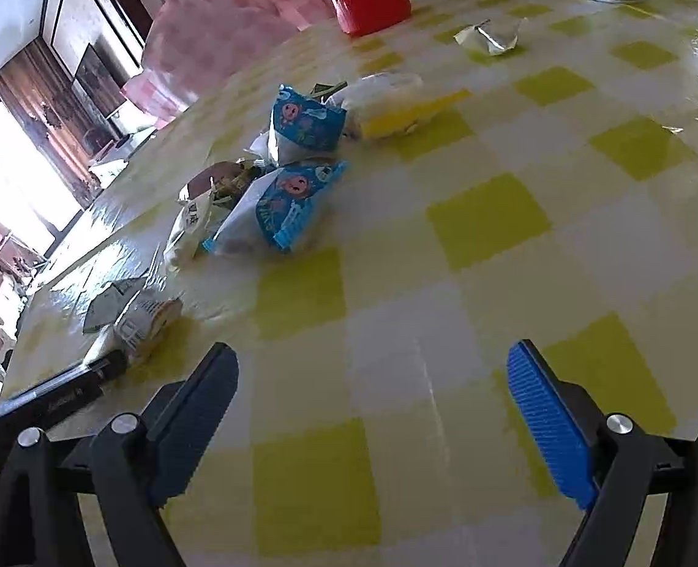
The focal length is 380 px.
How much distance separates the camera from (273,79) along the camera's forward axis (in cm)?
58.7

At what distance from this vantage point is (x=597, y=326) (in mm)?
127

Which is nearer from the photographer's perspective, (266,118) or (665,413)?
(665,413)

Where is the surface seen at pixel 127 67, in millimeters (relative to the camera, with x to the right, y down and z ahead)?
(-1868, -1697, 2314)

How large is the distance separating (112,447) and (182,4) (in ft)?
4.762

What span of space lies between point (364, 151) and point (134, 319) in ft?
0.704

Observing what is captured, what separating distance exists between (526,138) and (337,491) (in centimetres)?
22.8

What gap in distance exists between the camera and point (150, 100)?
1.068m

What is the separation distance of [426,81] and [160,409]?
1.170 ft

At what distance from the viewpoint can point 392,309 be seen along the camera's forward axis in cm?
18.1

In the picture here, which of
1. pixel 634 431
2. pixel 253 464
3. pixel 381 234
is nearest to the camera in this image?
pixel 634 431

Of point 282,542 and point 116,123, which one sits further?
point 116,123

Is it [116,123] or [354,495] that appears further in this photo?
[116,123]

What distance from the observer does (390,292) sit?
0.187 m

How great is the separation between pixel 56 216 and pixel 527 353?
213.72 inches

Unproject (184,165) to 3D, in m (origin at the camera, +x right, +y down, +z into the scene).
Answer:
(-0.238, -0.163, 0.485)

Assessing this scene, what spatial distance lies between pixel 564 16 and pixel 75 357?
66.5cm

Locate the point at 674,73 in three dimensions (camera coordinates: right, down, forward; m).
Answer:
(0.263, -0.163, 0.181)

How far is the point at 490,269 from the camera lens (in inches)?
6.61

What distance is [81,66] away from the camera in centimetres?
270.1

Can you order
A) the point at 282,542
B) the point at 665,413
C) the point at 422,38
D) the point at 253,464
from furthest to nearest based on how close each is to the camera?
the point at 422,38
the point at 253,464
the point at 282,542
the point at 665,413

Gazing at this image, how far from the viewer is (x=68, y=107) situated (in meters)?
3.425

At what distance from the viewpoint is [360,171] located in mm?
270
